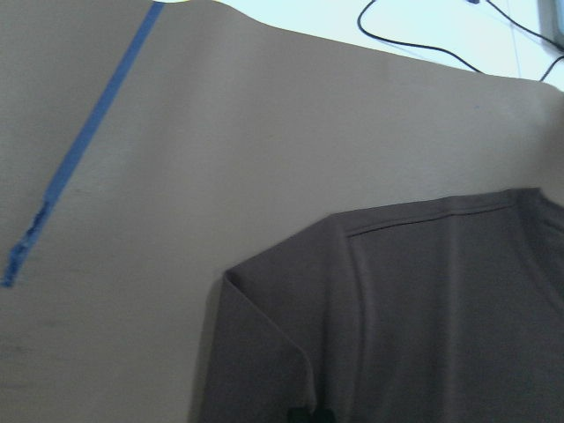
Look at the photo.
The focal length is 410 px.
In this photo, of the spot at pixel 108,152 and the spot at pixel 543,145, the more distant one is the spot at pixel 543,145.
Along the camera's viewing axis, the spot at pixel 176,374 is 0.213m out.
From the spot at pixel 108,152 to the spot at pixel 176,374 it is 0.150m.
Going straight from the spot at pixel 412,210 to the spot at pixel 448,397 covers 0.118m.
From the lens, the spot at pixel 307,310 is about 0.235m away.
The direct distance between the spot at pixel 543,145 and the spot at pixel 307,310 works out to 0.240m.
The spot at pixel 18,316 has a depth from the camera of 0.216m.
